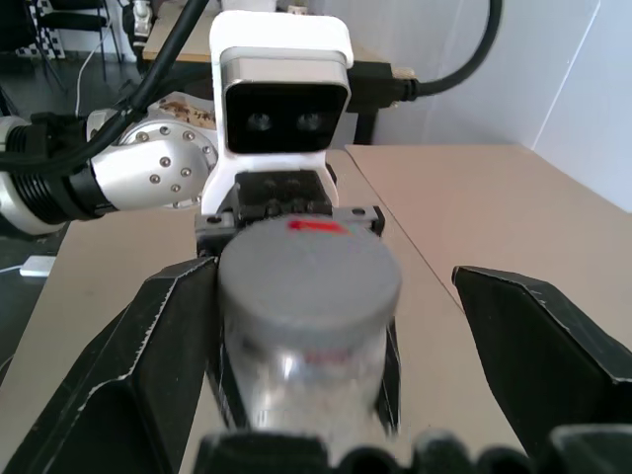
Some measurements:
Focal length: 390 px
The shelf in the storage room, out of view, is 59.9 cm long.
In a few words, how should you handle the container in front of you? Grip gently and keep it upright.
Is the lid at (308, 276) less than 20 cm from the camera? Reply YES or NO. YES
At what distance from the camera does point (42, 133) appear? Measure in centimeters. About 20.0 cm.
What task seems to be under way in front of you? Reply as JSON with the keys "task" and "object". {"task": "handing over between two grippers", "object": "small container"}
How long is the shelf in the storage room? The shelf in the storage room is 59.9 cm long.
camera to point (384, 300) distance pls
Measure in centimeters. Depth: 9.1 cm.
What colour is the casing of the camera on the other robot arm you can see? The casing of that camera is white.
